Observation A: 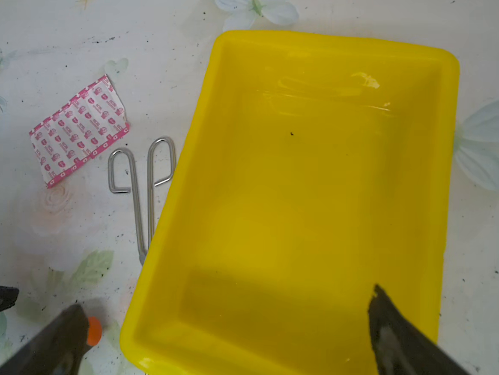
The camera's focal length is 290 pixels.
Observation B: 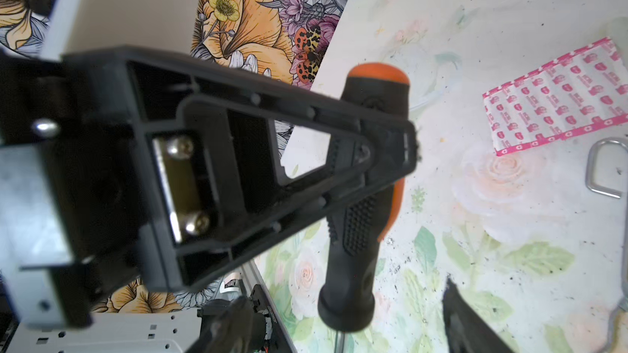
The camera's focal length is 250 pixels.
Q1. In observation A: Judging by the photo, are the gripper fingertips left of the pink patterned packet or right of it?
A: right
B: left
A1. A

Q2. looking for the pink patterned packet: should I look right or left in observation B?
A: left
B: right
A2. B

